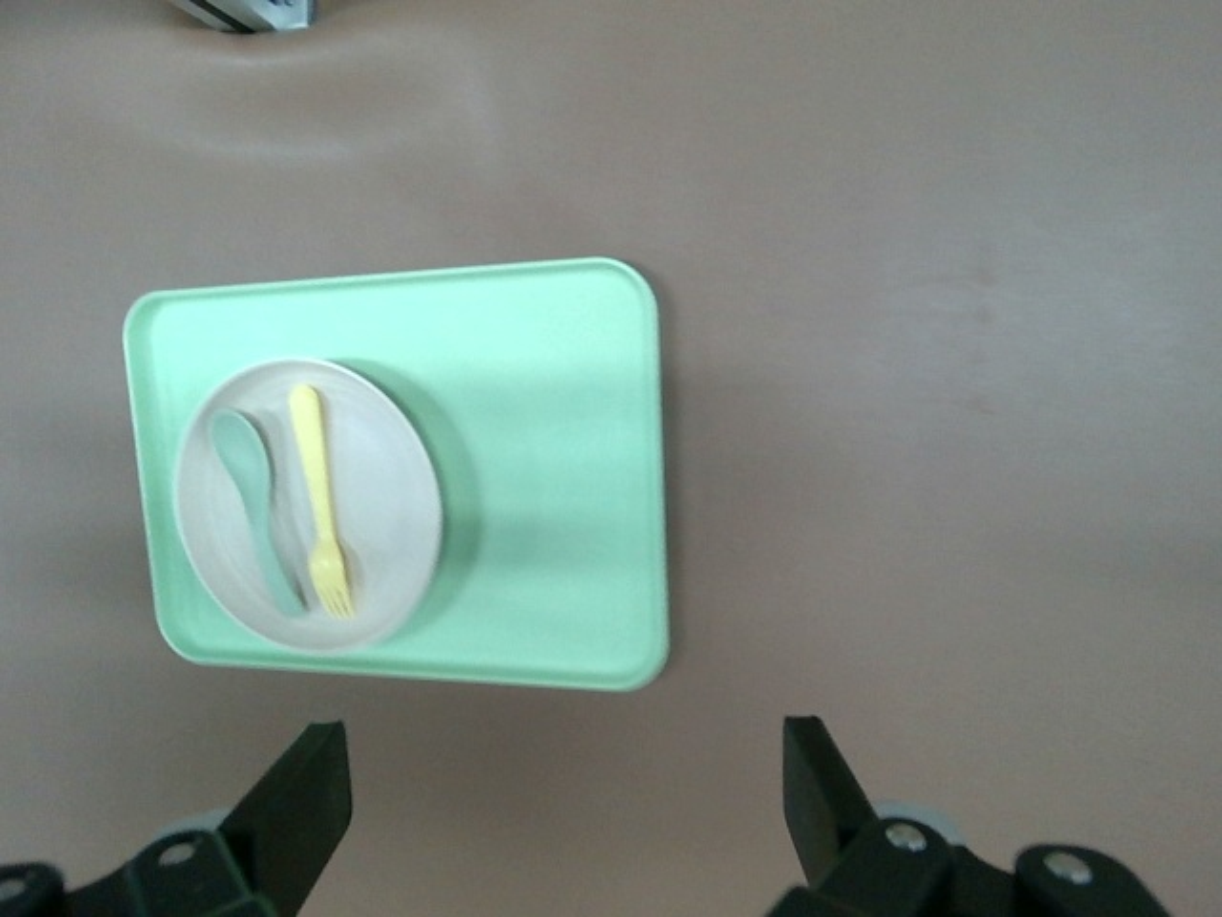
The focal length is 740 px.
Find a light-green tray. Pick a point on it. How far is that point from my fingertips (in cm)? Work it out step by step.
Where the fingertips would meet: at (567, 730), depth: about 16.4 cm
Light-green tray: at (520, 367), depth: about 45.9 cm
Forward = object depth - fingertip depth = 45.9 - 16.4 = 29.5 cm
Right of the fingertips: about -4.8 cm
Down from the fingertips: about -11.8 cm
Straight-line distance = sqrt(forward^2 + right^2 + down^2) = sqrt(29.5^2 + (-4.8)^2 + (-11.8)^2) = 32.1 cm
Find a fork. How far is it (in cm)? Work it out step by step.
Pixel: (329, 574)
Opposite edges: (299, 384), (336, 618)
Span in pixels = sqrt((336 - 299)^2 + (618 - 384)^2) = 237 px
Real span: about 16.0 cm
Depth = focal length * real span / span in pixels = 740 * 16.0 / 237 = 50.0 cm
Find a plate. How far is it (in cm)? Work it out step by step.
Pixel: (384, 478)
Opposite edges: (298, 360), (318, 650)
Span in pixels = sqrt((318 - 298)^2 + (650 - 360)^2) = 291 px
Real span: about 19.9 cm
Depth = focal length * real span / span in pixels = 740 * 19.9 / 291 = 50.6 cm
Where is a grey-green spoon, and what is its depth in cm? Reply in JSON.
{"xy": [239, 447], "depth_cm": 48.8}
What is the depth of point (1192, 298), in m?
0.377
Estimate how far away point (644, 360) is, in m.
0.441
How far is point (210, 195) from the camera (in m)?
0.497
